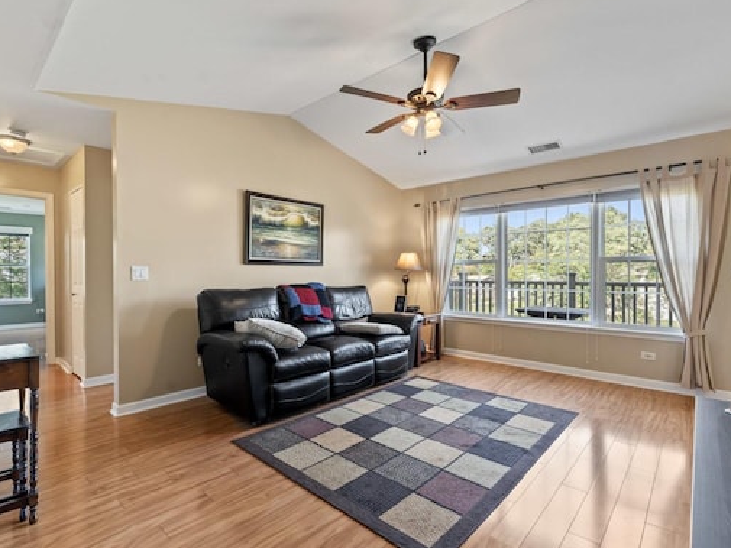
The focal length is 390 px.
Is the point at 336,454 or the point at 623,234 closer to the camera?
the point at 336,454

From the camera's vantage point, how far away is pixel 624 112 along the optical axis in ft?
11.4

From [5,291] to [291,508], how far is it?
334 inches

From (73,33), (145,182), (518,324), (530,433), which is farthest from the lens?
(518,324)

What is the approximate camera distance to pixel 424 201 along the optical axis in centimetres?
574

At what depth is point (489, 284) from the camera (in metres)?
5.22

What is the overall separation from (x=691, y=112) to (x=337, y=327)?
3747 mm

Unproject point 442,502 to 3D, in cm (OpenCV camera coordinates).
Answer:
(39, 117, 198)

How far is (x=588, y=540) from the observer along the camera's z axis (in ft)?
5.66

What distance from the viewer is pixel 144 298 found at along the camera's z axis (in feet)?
11.0

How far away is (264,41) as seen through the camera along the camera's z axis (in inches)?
102

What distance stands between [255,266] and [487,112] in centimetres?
279

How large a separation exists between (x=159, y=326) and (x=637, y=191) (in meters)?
4.85

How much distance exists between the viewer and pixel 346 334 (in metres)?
4.09

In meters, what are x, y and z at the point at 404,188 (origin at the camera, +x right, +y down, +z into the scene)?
(0.58, -1.28, 5.91)

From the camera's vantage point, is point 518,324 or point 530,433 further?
point 518,324

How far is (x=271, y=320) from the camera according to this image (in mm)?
3621

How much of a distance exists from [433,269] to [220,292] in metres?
3.01

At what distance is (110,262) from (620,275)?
543 centimetres

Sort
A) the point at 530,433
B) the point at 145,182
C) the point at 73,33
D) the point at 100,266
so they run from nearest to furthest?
the point at 73,33, the point at 530,433, the point at 145,182, the point at 100,266

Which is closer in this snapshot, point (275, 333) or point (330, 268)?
point (275, 333)

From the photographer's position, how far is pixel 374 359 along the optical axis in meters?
3.81

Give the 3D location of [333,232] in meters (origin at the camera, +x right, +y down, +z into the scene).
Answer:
(-0.40, -0.52, 4.91)
